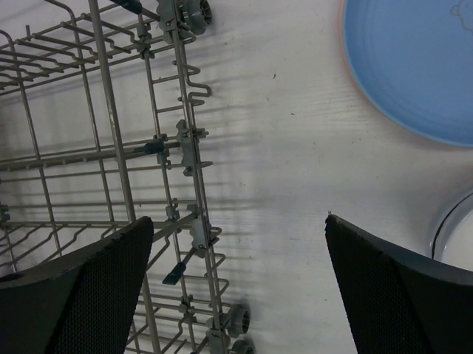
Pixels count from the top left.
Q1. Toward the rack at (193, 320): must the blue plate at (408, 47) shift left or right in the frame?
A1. left

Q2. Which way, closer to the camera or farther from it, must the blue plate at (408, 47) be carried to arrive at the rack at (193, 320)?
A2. farther

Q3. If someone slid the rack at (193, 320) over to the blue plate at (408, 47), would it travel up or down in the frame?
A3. up

